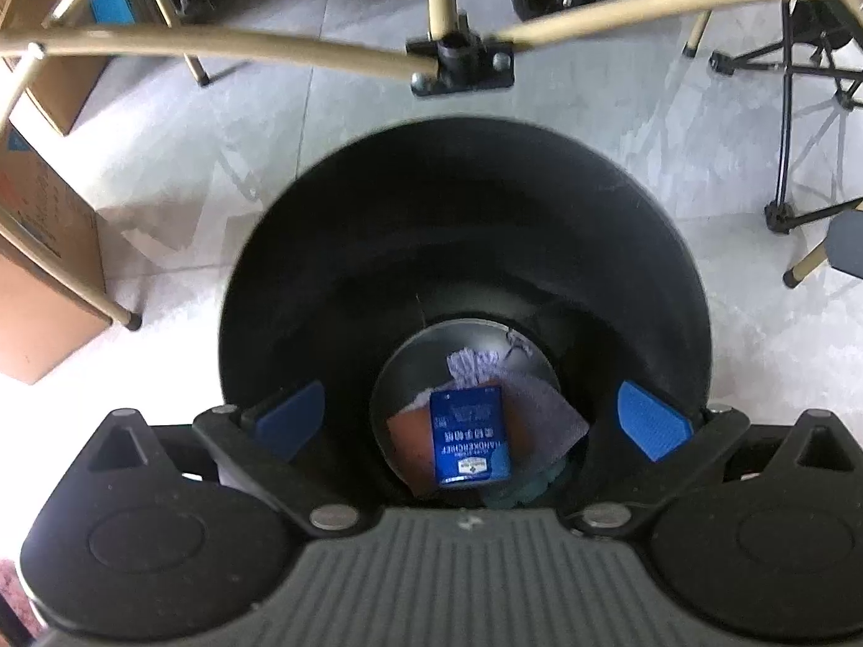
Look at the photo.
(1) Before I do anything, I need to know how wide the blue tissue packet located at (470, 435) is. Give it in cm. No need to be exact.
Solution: 6 cm
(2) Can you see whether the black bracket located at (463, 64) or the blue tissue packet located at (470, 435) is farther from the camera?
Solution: The blue tissue packet
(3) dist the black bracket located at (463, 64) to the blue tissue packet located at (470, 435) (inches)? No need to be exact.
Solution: 10 in
